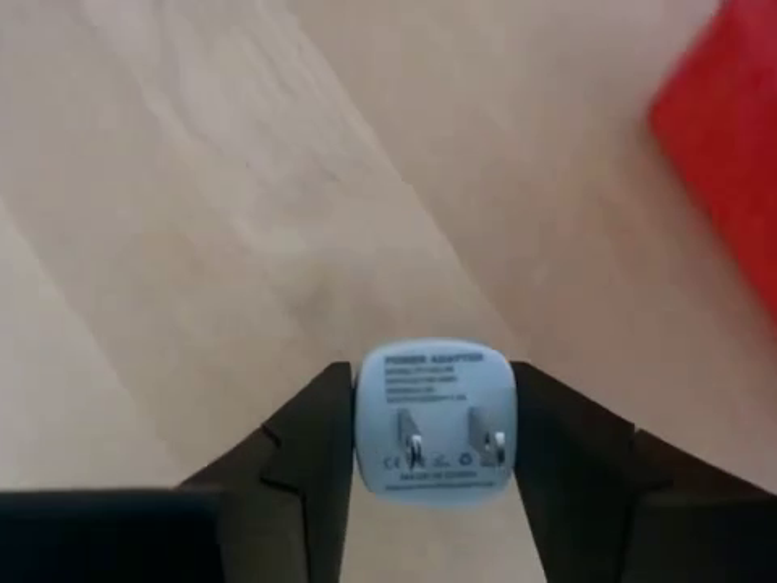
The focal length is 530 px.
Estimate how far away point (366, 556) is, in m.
0.140
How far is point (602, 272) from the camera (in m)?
0.146
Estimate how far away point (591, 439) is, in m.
0.071
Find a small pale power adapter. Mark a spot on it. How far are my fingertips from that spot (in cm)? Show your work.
Where the fingertips would meet: at (429, 382), depth ≈ 10.9 cm
Small pale power adapter: at (434, 412), depth ≈ 8.7 cm
Ahead = object depth - fingertip depth = 8.7 - 10.9 = -2.2 cm
Right of the fingertips ≈ -0.1 cm
Down from the fingertips ≈ 0.1 cm
Straight-line distance = √(ahead² + right² + down²) = √((-2.2)² + (-0.1)² + 0.1²) = 2.2 cm
